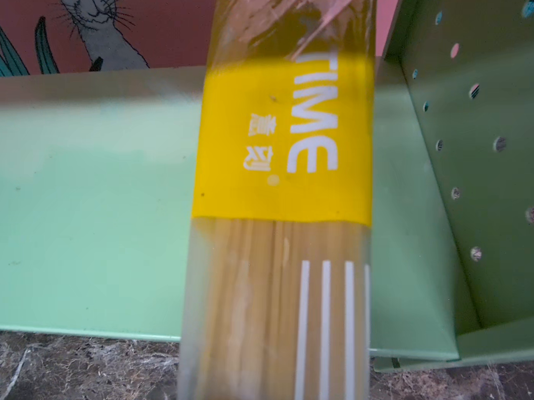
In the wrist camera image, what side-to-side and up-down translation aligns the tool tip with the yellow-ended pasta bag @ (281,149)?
Right 0.7cm / up 7.1cm
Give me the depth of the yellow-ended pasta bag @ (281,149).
Approximately 8.1cm
